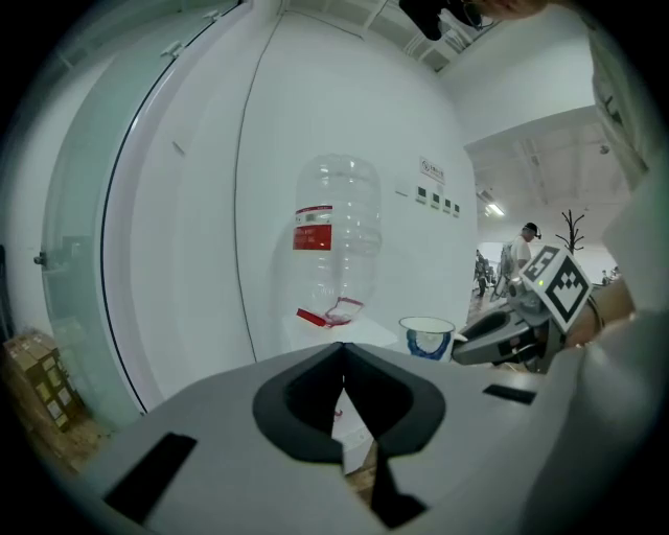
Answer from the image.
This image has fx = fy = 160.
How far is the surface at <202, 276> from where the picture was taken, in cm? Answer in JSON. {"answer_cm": 47.3}
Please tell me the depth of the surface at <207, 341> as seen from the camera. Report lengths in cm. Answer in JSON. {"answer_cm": 49.2}
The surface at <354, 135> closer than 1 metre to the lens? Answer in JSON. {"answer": true}
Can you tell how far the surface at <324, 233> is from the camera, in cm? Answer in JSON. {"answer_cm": 34.0}
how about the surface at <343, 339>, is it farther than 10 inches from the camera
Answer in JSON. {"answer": true}
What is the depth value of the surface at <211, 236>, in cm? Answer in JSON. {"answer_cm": 47.4}
